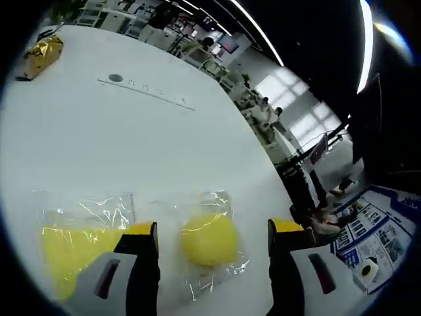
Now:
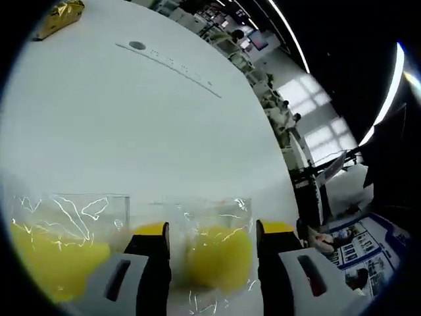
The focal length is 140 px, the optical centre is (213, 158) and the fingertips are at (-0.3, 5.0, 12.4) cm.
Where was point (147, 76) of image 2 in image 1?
[128, 106]
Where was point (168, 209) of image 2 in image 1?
[163, 206]
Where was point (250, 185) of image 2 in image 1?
[239, 181]
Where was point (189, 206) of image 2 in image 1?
[180, 203]
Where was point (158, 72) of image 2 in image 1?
[137, 100]
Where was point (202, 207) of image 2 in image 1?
[193, 202]
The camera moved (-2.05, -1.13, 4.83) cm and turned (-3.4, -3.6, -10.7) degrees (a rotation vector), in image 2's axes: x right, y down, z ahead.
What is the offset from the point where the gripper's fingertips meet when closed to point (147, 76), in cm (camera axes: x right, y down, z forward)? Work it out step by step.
Same point in image 1: (128, 106)
Lens distortion: too large to triangulate
Depth ≈ 18.1 cm
Right of the camera ≈ -10.8 cm
Down from the camera ≈ -13.4 cm
From the fingertips = (right, down, depth) - fingertips = (-10.8, -13.4, 18.1) - (-0.3, 5.0, 12.4) = (-10.5, -18.4, 5.7) cm
Between the fingers? no
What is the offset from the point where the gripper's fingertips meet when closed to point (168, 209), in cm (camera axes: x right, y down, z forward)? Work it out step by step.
Same point in image 1: (163, 206)
Lens distortion: small
Corrected for the turn = (163, 206) rotated by (3.4, 3.6, 10.7) degrees = (166, 187)
Shift in y = 187 - 209 = -22 px
Pixels from centre = 187 - 158 = 29 px
Depth = (focal length · move down - pixels from centre · move ahead) / shift = (140 · (-1.13) - 29 · 4.83) / (-22) = (-158.2 - 140.07) / (-22) = -298.27 / (-22) = 13.6 cm
Right of the camera ≈ -4.8 cm
Down from the camera ≈ 5.3 cm
From the fingertips = (right, down, depth) - fingertips = (-4.8, 5.3, 13.6) - (-0.3, 5.0, 12.4) = (-4.5, 0.3, 1.2) cm
Between the fingers? maybe
